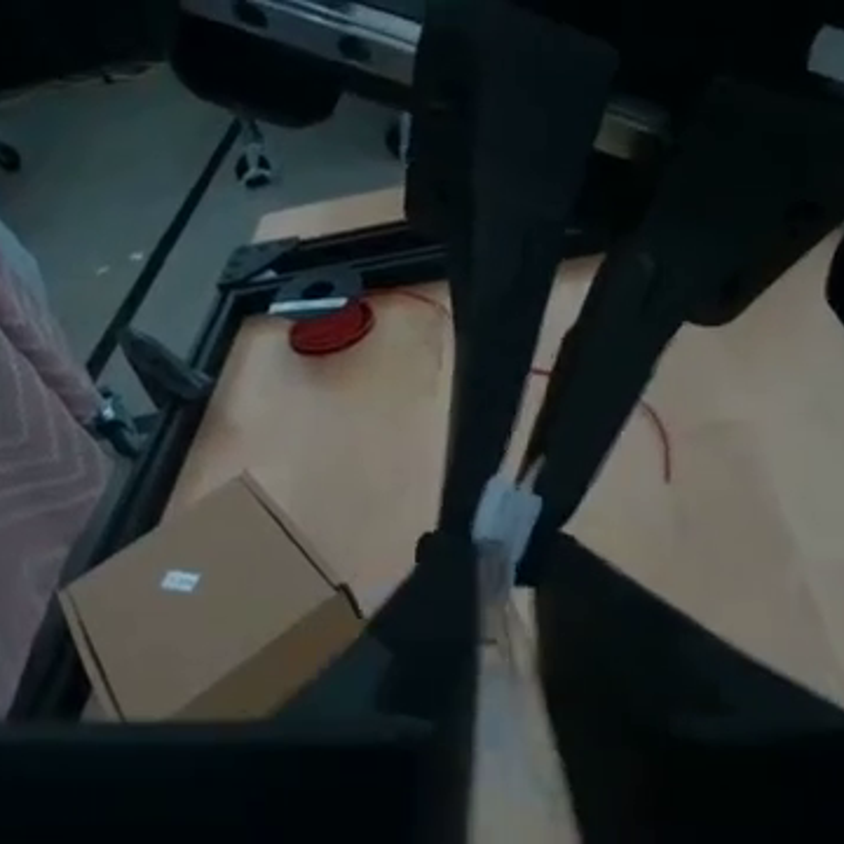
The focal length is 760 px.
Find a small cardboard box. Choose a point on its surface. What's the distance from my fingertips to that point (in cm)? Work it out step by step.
Where the fingertips would meet: at (508, 561), depth ≈ 11.0 cm
Small cardboard box: at (212, 617), depth ≈ 32.1 cm
Forward = object depth - fingertip depth = 32.1 - 11.0 = 21.1 cm
Right of the fingertips ≈ -10.6 cm
Down from the fingertips ≈ 6.1 cm
Straight-line distance = sqrt(forward^2 + right^2 + down^2) = sqrt(21.1^2 + (-10.6)^2 + 6.1^2) = 24.4 cm
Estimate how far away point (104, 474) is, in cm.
128.4
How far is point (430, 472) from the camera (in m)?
0.429
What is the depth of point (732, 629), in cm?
31.9
